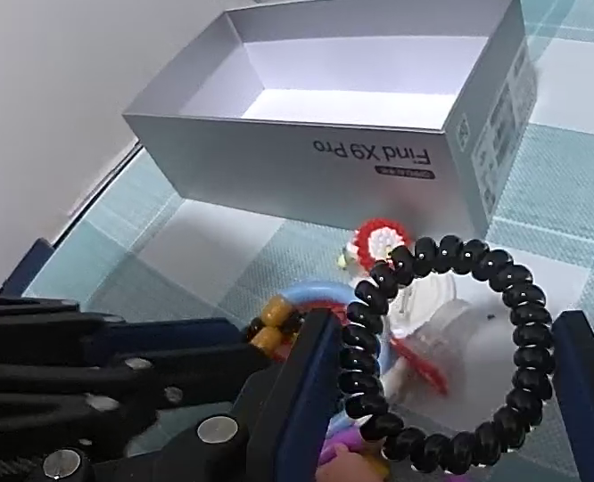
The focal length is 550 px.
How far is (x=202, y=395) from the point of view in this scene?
0.542 ft

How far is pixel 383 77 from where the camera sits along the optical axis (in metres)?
0.29

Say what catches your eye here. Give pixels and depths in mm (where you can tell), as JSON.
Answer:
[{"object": "black coil bracelet", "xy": [447, 351]}, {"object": "open box", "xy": [344, 97], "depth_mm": 308}]

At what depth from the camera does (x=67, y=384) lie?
134mm

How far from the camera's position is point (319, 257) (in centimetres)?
24.3

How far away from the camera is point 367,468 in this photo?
0.16 m

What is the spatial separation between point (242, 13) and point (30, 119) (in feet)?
2.68

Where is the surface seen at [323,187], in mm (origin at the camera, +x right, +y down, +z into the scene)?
(11, -22, 227)

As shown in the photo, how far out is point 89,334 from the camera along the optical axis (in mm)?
189

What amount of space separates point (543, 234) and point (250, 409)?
0.495 ft

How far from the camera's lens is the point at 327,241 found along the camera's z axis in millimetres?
247

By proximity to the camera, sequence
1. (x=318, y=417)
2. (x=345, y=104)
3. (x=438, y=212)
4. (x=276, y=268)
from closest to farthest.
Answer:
(x=318, y=417), (x=438, y=212), (x=276, y=268), (x=345, y=104)

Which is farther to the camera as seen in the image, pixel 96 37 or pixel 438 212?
pixel 96 37

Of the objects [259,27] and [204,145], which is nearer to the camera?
[204,145]

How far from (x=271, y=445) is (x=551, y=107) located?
22.2 centimetres

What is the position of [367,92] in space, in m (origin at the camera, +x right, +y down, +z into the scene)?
(0.039, -0.084, 0.301)

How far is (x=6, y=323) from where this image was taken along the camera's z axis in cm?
17.5

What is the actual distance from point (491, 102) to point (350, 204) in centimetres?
7.1
